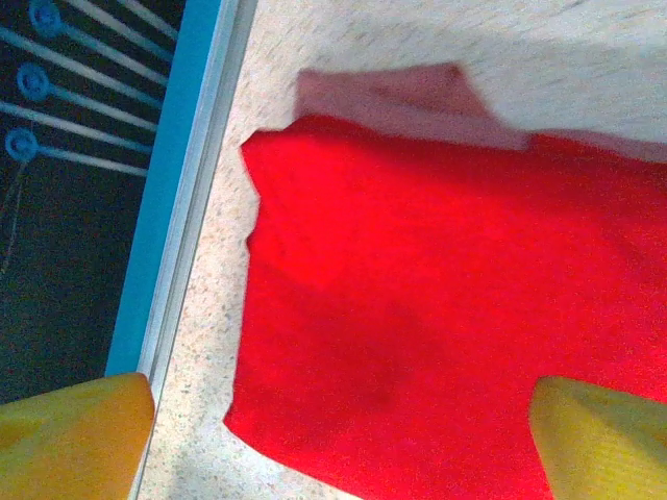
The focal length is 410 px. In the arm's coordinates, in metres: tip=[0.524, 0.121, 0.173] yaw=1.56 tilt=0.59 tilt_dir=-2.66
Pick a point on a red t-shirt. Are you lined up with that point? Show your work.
Red t-shirt: pixel (439, 302)
Spot straight below the gripper: (401, 335)
Offset right in the picture ≈ 0.017 m
Offset up in the picture ≈ 0.015 m
Picture right, in the arm's axes = (cos(yaw), sin(yaw)) = (cos(1.56), sin(1.56)) = (0.011, 1.000)
Picture up, in the arm's axes = (-sin(yaw), cos(yaw)) = (-1.000, 0.011)
Move = offset right × picture right + offset up × picture up = 0.017 × (0.011, 1.000) + 0.015 × (-1.000, 0.011) = (-0.015, 0.017) m
New position = tip + move = (0.524, 0.121) + (-0.015, 0.017) = (0.509, 0.138) m
Distance to move = √((-0.015)² + 0.017²) = 0.023 m
Lined up (within 0.02 m)? 0.023 ≥ 0.02, so no
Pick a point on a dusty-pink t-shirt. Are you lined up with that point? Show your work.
Dusty-pink t-shirt: pixel (396, 94)
Spot straight below the gripper: (401, 335)
Offset right in the picture ≈ -0.009 m
Offset up in the picture ≈ 0.127 m
Picture right, in the arm's axes = (cos(yaw), sin(yaw)) = (cos(1.56), sin(1.56)) = (0.011, 1.000)
Picture up, in the arm's axes = (-sin(yaw), cos(yaw)) = (-1.000, 0.011)
Move = offset right × picture right + offset up × picture up = -0.009 × (0.011, 1.000) + 0.127 × (-1.000, 0.011) = (-0.127, -0.008) m
New position = tip + move = (0.524, 0.121) + (-0.127, -0.008) = (0.397, 0.113) m
Distance to move = √((-0.127)² + (-0.008)²) = 0.127 m
Lined up (within 0.02 m)? 0.127 ≥ 0.02, so no
